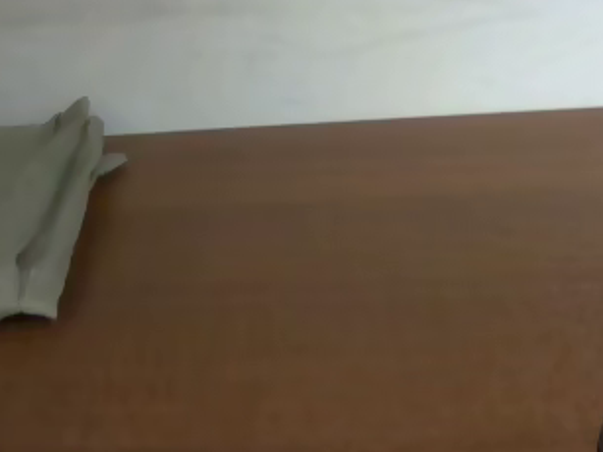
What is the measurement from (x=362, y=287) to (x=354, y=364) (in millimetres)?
66

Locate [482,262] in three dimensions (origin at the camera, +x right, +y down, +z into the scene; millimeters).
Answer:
(118, 23, 417)

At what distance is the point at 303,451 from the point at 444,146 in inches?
13.21

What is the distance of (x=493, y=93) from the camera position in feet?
1.98

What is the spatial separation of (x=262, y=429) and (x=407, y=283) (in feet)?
0.45

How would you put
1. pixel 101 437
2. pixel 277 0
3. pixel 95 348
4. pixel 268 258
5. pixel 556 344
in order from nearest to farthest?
1. pixel 101 437
2. pixel 556 344
3. pixel 95 348
4. pixel 268 258
5. pixel 277 0

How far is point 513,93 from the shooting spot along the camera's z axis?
1.974ft

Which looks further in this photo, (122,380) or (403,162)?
(403,162)

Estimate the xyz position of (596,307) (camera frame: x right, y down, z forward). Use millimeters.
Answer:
(170, 47, 370)

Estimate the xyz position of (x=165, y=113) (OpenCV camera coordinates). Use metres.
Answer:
(-0.135, -0.113, 0.632)

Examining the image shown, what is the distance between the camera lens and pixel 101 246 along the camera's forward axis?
1.545 feet

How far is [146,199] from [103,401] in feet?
0.72

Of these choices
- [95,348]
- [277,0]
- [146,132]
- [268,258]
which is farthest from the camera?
[146,132]

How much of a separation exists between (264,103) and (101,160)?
0.16m

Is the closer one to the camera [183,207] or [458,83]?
[183,207]

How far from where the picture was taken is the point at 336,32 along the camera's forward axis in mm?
581

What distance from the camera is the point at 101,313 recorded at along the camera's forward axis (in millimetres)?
405

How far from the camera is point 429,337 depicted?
0.36 m

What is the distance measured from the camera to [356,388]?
13.15 inches

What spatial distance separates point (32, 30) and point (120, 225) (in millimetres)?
238

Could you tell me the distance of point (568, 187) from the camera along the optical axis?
1.590 feet

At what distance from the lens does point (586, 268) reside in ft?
1.32

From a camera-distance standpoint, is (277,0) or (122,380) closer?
(122,380)
